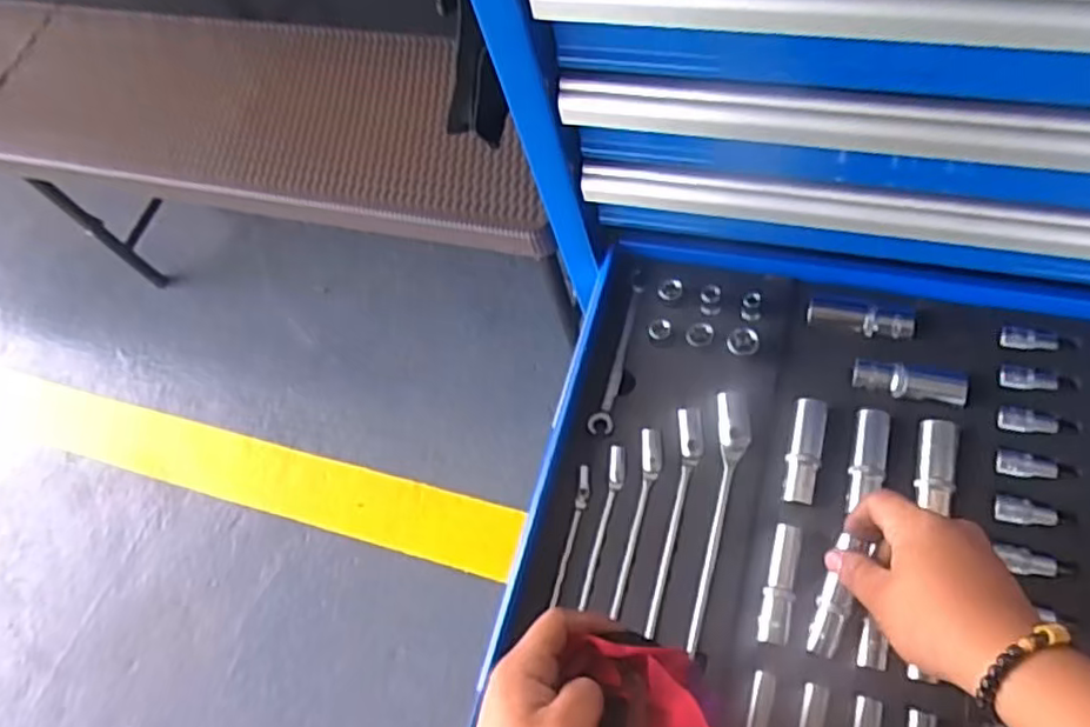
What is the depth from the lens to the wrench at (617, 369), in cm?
59.7
